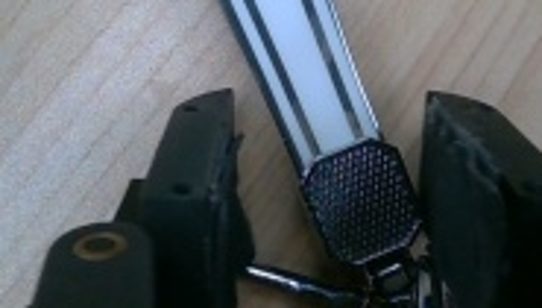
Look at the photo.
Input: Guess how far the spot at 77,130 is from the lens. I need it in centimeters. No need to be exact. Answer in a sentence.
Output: Seen from the camera, the spot at 77,130 lies at a depth of 11 centimeters.
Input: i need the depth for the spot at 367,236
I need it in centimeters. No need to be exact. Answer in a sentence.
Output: From the lens, the spot at 367,236 is about 10 centimeters away.
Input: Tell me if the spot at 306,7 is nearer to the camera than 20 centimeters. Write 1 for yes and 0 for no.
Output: 1
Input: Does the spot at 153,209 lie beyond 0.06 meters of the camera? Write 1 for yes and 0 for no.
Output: 1
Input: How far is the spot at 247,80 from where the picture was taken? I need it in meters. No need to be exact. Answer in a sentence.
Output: The distance between the lens and the spot at 247,80 is 0.11 meters.
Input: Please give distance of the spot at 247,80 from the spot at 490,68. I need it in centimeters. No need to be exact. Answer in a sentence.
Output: The actual distance between the spot at 247,80 and the spot at 490,68 is close to 4 centimeters.
